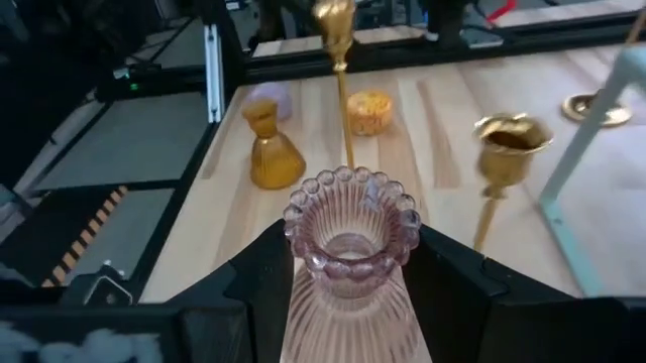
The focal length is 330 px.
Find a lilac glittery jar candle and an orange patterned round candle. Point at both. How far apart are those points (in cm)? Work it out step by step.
Lilac glittery jar candle: at (273, 90), depth ~ 47.0 cm
Orange patterned round candle: at (368, 102), depth ~ 41.0 cm
Offset in the image plane ~ 13.3 cm
Depth offset = 47.0 - 41.0 = 6.0 cm
Distance = sqrt(offset in the image plane**2 + depth offset**2) = sqrt(13.3**2 + 6.0**2) = 14.6 cm
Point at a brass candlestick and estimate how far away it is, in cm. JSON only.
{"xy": [512, 135], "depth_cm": 16.1}
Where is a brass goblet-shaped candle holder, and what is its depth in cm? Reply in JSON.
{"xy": [575, 106], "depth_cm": 40.1}
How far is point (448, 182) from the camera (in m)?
0.350
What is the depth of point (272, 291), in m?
0.074
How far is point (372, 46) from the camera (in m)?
0.558
